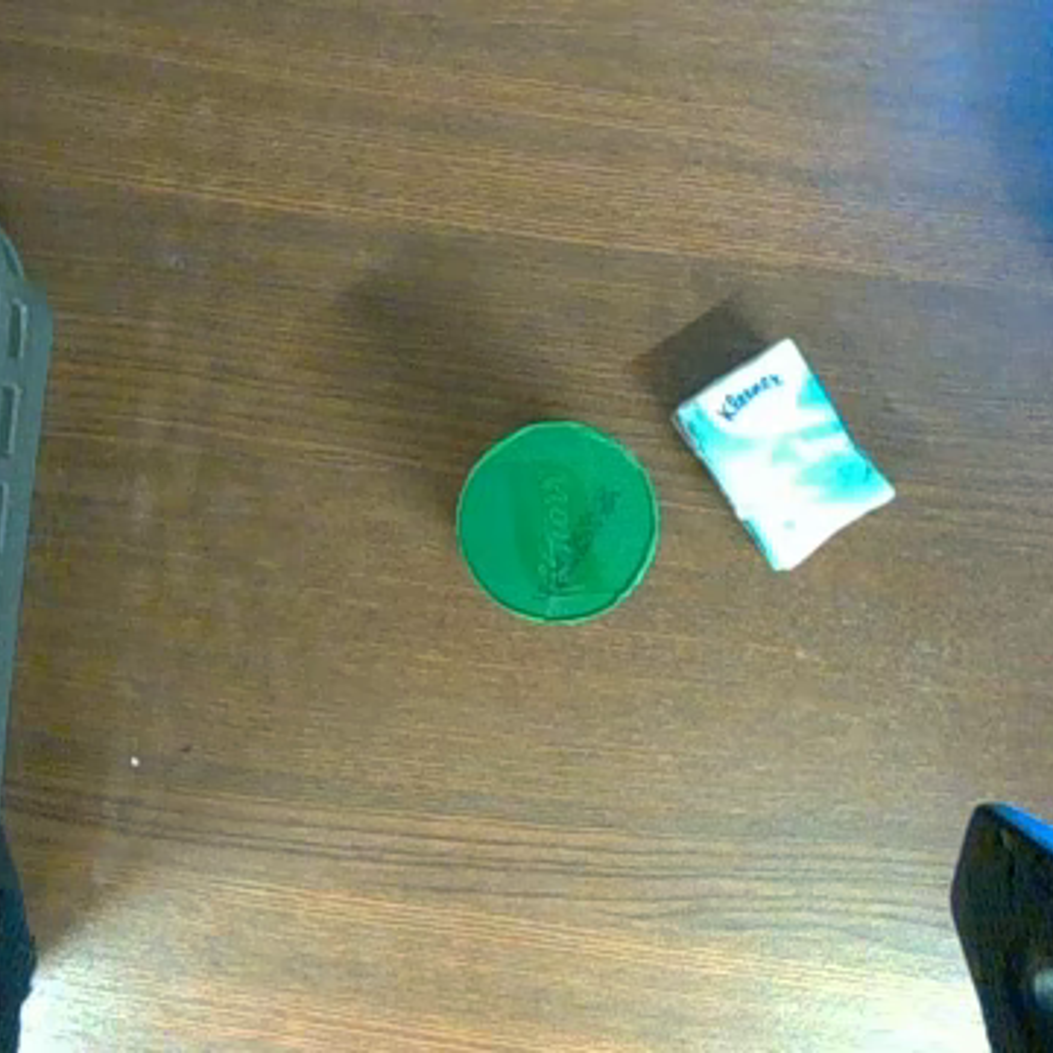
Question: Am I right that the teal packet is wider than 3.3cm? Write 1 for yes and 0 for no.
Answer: 1

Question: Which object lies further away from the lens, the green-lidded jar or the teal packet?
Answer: The teal packet.

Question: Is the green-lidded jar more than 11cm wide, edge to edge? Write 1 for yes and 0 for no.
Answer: 0

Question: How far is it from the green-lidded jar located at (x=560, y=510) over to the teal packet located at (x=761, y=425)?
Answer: 10.1cm.

